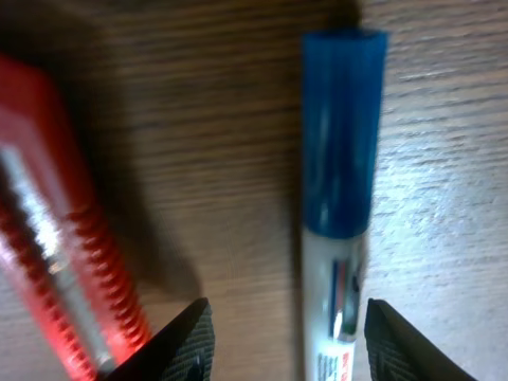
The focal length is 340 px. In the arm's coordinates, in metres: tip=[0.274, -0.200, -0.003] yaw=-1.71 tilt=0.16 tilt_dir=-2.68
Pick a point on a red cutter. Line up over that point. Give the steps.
Red cutter: at (30, 205)
Where the gripper would land: (288, 294)
Error right in the picture ≈ -0.054 m
Error up in the picture ≈ 0.040 m
Picture right, in the arm's axes = (cos(yaw), sin(yaw)) = (cos(-1.71), sin(-1.71)) = (-0.139, -0.990)
Picture up, in the arm's axes = (-sin(yaw), cos(yaw)) = (0.990, -0.139)
Move = error right × picture right + error up × picture up = -0.054 × (-0.139, -0.990) + 0.040 × (0.990, -0.139) = (0.047, 0.048) m
Target = tip + move = (0.274, -0.200) + (0.047, 0.048) = (0.321, -0.152) m
Length of the move = √(0.047² + 0.048²) = 0.067 m
Lined up before the move (within 0.02 m)? 0.067 ≥ 0.02, so no
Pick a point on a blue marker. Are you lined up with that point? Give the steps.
Blue marker: at (344, 52)
Where the gripper would land: (288, 294)
Error right in the picture ≈ 0.007 m
Error up in the picture ≈ 0.070 m
Picture right, in the arm's axes = (cos(yaw), sin(yaw)) = (cos(-1.71), sin(-1.71)) = (-0.139, -0.990)
Picture up, in the arm's axes = (-sin(yaw), cos(yaw)) = (0.990, -0.139)
Move = error right × picture right + error up × picture up = 0.007 × (-0.139, -0.990) + 0.070 × (0.990, -0.139) = (0.068, -0.017) m
Target = tip + move = (0.274, -0.200) + (0.068, -0.017) = (0.342, -0.217) m
Length of the move = √(0.068² + (-0.017)²) = 0.070 m
Lined up (within 0.02 m)? 0.070 ≥ 0.02, so no
